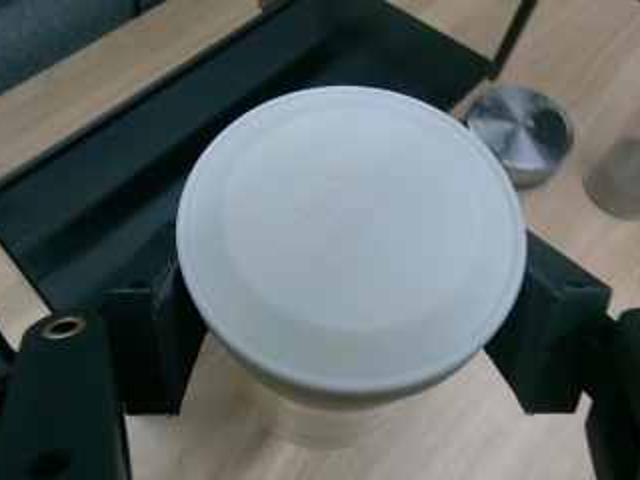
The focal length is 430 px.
[request] Find the distance between the surface at (639, 145) and the camera. [centimetres]
[reply] 31.0 cm.
[request] Work out whether the surface at (95, 229) or the surface at (65, 49) is the more distant one.
[reply] The surface at (65, 49).
[request] Is it the surface at (171, 99) or the surface at (487, 243) that's closer to the camera?
[reply] The surface at (487, 243).
[request] What's the distance to the surface at (629, 77) from the camera position, in centimetres?
[reply] 43.0 cm.
[request] How far does the camera sit from the surface at (249, 235), in centimetres?
[reply] 8.1 cm.
